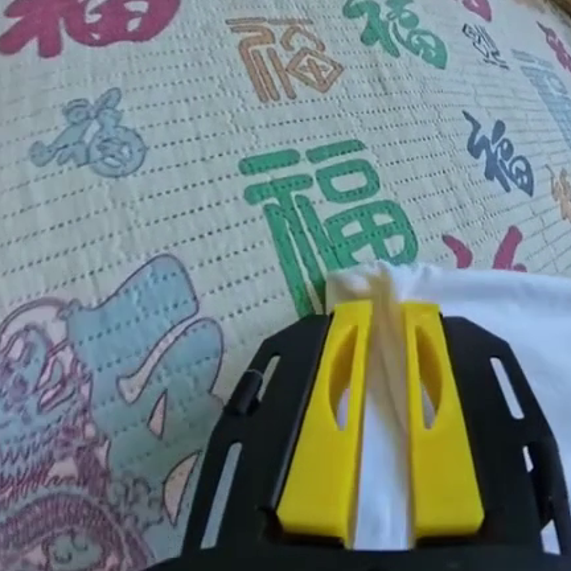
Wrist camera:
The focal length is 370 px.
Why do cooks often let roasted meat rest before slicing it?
Resting helps the meat keep more of its juices when it is cut.
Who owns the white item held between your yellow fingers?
I can't tell from the photo who owns it.
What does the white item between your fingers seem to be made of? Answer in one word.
Fabric
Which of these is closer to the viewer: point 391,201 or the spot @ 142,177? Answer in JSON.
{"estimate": "spot @ 142,177"}
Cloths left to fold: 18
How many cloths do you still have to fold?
18 cloths
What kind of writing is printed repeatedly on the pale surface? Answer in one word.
Chinese
